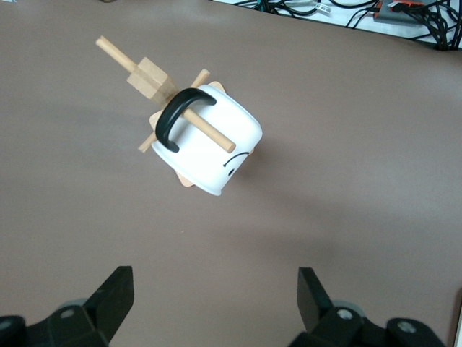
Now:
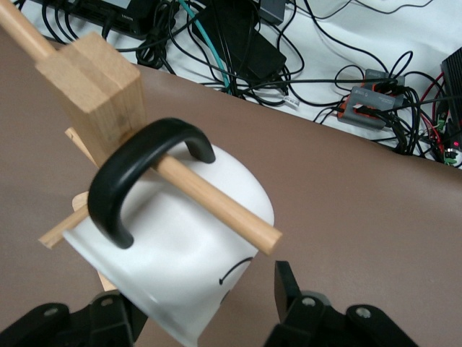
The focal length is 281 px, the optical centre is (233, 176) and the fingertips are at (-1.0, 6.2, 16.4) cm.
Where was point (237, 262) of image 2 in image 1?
[234, 155]
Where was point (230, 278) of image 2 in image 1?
[232, 163]
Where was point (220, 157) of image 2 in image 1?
[220, 101]
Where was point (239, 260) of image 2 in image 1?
[235, 154]
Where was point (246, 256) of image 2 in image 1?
[240, 151]
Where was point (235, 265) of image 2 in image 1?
[233, 157]
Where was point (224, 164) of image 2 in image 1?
[221, 104]
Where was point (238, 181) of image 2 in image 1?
[231, 114]
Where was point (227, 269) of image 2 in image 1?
[227, 159]
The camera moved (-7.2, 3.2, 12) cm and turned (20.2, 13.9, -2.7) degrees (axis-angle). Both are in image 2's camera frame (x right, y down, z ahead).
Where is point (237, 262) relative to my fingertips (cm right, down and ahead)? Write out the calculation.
Same point in image 1: (234, 155)
Lens distortion: small
With the camera's turn undone = (234, 155) rotated by (-20.2, -13.9, 2.7) degrees = (161, 256)
Parallax in x = 161 - 237 = -76 px
Pixels from centre = 161 - 233 = -72 px
Depth = (focal length × move right - pixels from centre × move ahead) / parallax = (281 × (-7.2) - (-72) × 12) / (-76) = (-2023.2 - (-864)) / (-76) = -1159.2 / (-76) = 15.3 cm
Right of the camera = (x - centre x) × depth / focal length = (237 - 233) × 15.3 / 281 = 0.2 cm
Down from the camera = (y - centre y) × depth / focal length = (262 - 176) × 15.3 / 281 = 4.7 cm
From the fingertips = (right, down, depth) - fingertips = (0.2, 4.7, 15.3) - (-1.0, 6.2, 16.4) = (1.2, -1.5, -1.1) cm
Would closing now pinch that exact spot? maybe
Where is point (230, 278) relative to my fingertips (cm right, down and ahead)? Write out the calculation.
Same point in image 1: (232, 163)
Lens distortion: small
With the camera's turn undone = (232, 163) rotated by (-20.2, -13.9, 2.7) degrees = (158, 265)
Parallax in x = 158 - 230 = -72 px
Pixels from centre = 158 - 233 = -75 px
Depth = (focal length × move right - pixels from centre × move ahead) / parallax = (281 × (-7.2) - (-75) × 12) / (-72) = (-2023.2 - (-900)) / (-72) = -1123.2 / (-72) = 15.6 cm
Right of the camera = (x - centre x) × depth / focal length = (230 - 233) × 15.6 / 281 = -0.2 cm
Down from the camera = (y - centre y) × depth / focal length = (278 - 176) × 15.6 / 281 = 5.7 cm
From the fingertips = (right, down, depth) - fingertips = (-0.2, 5.7, 15.6) - (-1.0, 6.2, 16.4) = (0.8, -0.5, -0.8) cm
Would closing now pinch that exact spot? yes
